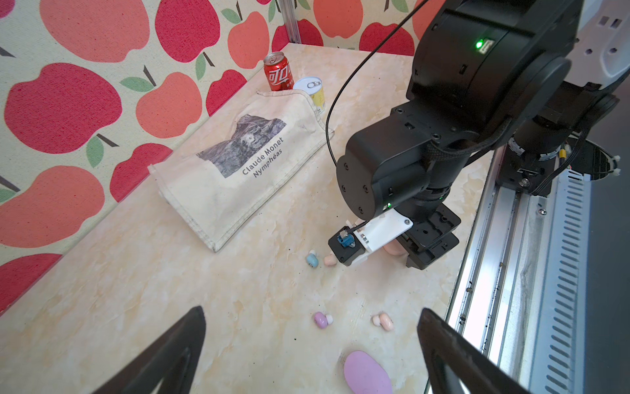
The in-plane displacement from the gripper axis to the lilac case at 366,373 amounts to 70 mm right and 225 mm down.
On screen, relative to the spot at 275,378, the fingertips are higher.
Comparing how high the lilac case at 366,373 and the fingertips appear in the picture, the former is lower.
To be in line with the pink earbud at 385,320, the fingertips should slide 104 mm right.
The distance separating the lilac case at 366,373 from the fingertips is 251 mm.
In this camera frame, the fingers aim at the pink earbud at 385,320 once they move down.
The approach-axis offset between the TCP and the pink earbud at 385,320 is 136 mm.
